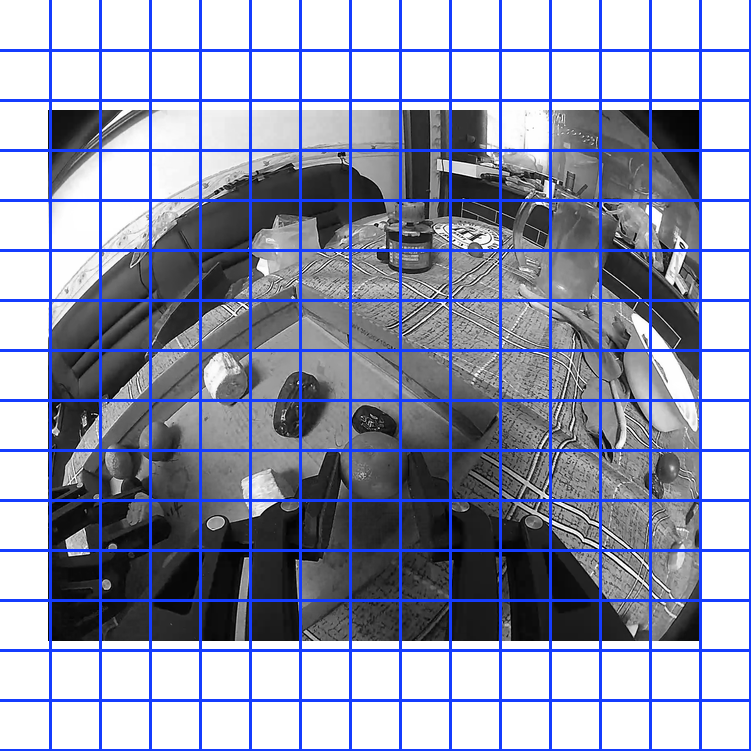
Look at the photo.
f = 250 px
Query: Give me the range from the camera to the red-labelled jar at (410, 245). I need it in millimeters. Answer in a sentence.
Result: The red-labelled jar at (410, 245) sits about 250 millimetres away.
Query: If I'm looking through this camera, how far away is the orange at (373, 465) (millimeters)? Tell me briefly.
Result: Approximately 105 millimetres.
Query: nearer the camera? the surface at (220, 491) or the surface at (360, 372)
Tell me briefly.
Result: The surface at (220, 491), it seems.
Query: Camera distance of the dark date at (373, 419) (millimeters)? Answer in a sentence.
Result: That's 147 millimetres.
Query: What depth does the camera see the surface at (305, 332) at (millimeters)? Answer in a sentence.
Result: It's 222 millimetres away.
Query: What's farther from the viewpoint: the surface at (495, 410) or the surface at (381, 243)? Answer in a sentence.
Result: The farther one is the surface at (381, 243).
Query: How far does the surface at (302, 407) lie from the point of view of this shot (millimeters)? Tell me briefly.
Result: 151 millimetres or so.
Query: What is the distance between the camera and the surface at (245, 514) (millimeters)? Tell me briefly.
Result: Estimated at 129 millimetres.
